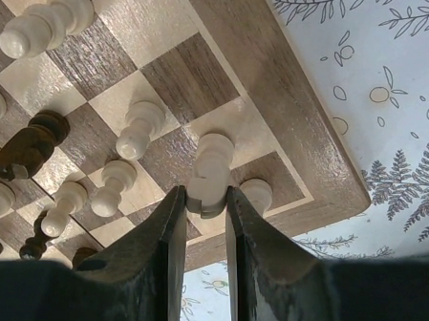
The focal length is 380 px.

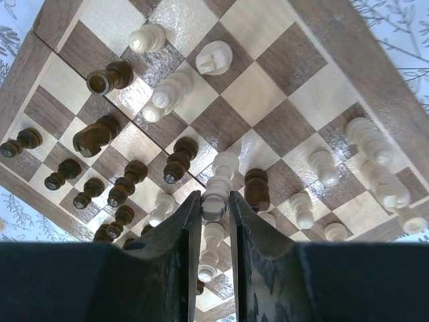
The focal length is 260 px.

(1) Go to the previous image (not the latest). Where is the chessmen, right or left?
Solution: left
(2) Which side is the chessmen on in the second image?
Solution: left
